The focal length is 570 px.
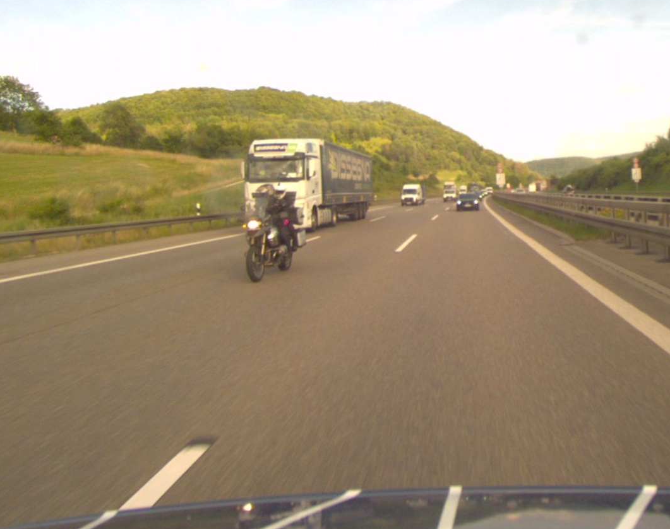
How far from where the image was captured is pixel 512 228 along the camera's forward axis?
22.0 m

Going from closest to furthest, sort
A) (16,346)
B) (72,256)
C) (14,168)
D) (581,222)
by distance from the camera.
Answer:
(16,346) < (581,222) < (72,256) < (14,168)

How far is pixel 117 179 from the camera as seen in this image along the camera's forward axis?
211 feet

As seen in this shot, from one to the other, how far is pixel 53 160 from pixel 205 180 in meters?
16.6

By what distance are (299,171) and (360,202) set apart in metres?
10.8

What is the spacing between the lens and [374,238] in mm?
20845

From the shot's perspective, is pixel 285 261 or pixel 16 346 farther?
pixel 285 261

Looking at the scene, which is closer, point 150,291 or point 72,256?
point 150,291

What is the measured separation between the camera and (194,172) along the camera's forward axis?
80.9 m

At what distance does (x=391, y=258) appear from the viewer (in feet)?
47.1

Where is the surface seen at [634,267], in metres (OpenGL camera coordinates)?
(5.91, -0.09, -10.35)

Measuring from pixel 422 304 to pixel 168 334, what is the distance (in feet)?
11.0

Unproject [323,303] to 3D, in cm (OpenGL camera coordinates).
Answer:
(-5, -57, -907)

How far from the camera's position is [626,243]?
494 inches

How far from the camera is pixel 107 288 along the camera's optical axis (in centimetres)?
1214

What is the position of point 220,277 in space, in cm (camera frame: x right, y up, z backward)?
(-216, -21, -1279)

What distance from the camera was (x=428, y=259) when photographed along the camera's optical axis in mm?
13748

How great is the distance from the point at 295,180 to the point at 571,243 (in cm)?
1155

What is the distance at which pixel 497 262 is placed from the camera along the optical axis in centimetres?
1246

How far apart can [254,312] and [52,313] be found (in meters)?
3.16

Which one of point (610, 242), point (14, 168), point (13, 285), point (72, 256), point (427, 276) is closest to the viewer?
point (427, 276)

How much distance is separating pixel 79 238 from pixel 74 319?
512 inches
